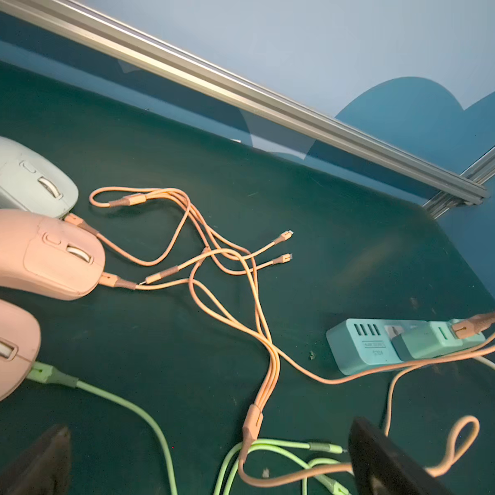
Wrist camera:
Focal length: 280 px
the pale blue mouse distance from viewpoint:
23 centimeters
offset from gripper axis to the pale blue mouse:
left 17 centimeters, up 5 centimeters
